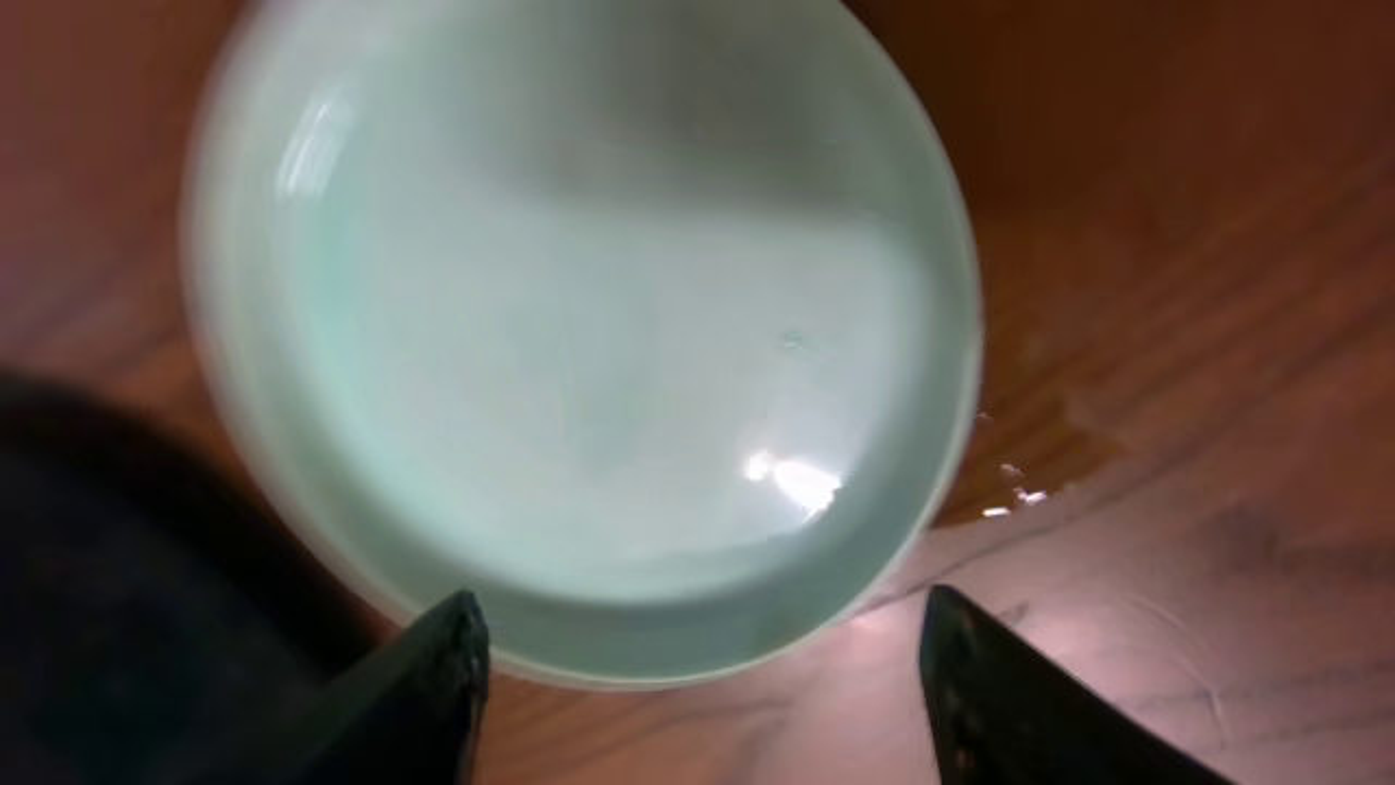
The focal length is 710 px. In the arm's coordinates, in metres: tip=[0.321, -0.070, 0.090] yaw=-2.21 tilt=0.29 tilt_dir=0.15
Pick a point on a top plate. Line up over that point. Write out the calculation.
Top plate: pixel (589, 284)
Spot straight below the gripper: (771, 441)
Error right in the picture ≈ -0.050 m
Error up in the picture ≈ 0.040 m
Picture right, in the arm's axes = (cos(yaw), sin(yaw)) = (cos(-2.21), sin(-2.21)) = (-0.597, -0.803)
Picture up, in the arm's axes = (-sin(yaw), cos(yaw)) = (0.803, -0.597)
Move = error right * picture right + error up * picture up = -0.050 * (-0.597, -0.803) + 0.040 * (0.803, -0.597) = (0.062, 0.016) m
Target = tip + move = (0.321, -0.070) + (0.062, 0.016) = (0.383, -0.054) m
Length of the move = sqrt(0.062^2 + 0.016^2) = 0.064 m
Lined up before the move (within 0.02 m)? 0.064 >= 0.02, so no
